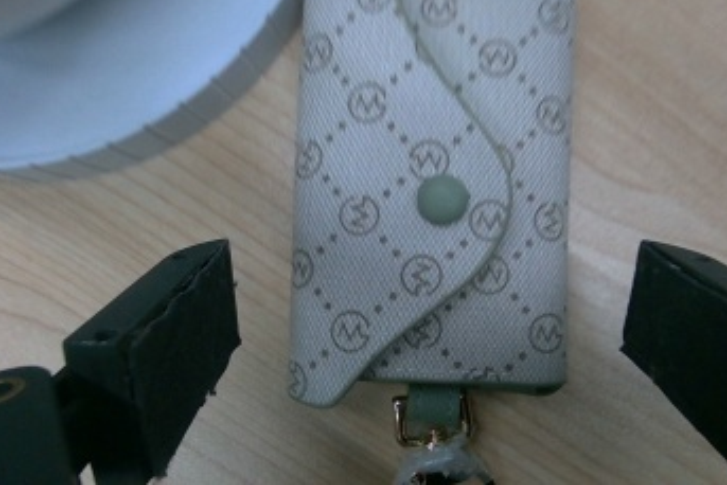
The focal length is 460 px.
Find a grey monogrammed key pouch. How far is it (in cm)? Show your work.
Pixel: (435, 87)
Endpoints: (298, 188), (567, 194)
Apparent size = √((567 − 298)² + (194 − 188)²) = 269 px
True size ≈ 6.0 cm
Distance = focal length × true size ÷ apparent size = 460 × 6.0 ÷ 269 = 10.3 cm
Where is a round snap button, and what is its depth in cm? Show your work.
Pixel: (444, 195)
Endpoints: (418, 200), (469, 200)
Apparent size = 469 − 418 = 51 px
True size ≈ 1.0 cm
Distance = focal length × true size ÷ apparent size = 460 × 1.0 ÷ 51 = 9.0 cm
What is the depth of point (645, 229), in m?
0.12
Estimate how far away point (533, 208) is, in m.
0.10
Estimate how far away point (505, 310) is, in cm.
9.9
